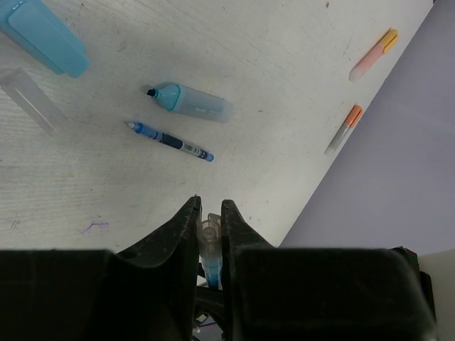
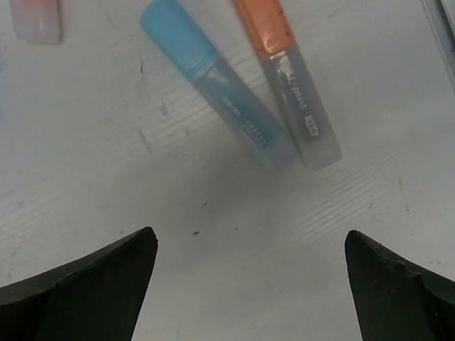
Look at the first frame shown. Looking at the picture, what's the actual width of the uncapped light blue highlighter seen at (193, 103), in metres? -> 0.022
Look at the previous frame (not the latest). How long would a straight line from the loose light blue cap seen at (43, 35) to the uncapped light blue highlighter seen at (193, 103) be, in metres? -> 0.122
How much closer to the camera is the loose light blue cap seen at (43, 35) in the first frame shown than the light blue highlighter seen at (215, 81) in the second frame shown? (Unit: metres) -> 0.057
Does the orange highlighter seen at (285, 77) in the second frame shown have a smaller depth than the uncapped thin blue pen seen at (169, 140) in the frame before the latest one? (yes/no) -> Yes.
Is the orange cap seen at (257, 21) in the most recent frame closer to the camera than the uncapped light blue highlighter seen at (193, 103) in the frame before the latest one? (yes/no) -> Yes.
